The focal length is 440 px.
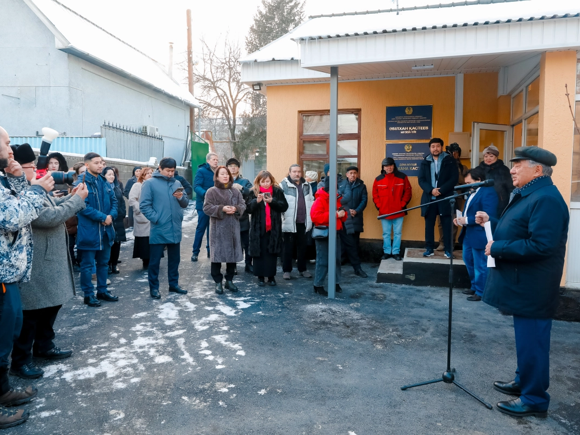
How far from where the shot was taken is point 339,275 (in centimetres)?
639

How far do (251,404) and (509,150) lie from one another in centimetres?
676

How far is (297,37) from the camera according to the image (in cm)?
572

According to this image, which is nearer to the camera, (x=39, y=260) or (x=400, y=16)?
(x=39, y=260)

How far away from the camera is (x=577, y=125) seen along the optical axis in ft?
17.1

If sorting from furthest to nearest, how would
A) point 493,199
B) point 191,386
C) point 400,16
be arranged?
point 400,16
point 493,199
point 191,386

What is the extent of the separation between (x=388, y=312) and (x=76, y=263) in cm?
547

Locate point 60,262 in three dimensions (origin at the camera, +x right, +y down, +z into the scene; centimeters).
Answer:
(-198, 39, 385)

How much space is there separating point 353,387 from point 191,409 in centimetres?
125

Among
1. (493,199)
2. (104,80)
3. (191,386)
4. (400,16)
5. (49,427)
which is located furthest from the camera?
(104,80)

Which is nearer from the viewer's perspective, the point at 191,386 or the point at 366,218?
the point at 191,386

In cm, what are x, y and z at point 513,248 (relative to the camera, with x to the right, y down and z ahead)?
(156, 22, 304)

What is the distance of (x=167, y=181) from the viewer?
242 inches

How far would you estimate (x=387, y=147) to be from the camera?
842 centimetres

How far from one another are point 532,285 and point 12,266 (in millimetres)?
3551

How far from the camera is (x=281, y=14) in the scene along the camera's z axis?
26.6 metres

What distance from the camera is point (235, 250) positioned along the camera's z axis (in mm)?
6240

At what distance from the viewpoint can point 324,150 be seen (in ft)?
29.6

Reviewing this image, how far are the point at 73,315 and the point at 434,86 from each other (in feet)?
22.7

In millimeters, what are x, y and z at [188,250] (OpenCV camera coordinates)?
(-2219, 719, 9720)

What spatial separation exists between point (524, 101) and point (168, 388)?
6.50m

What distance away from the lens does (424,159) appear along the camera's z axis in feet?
25.1
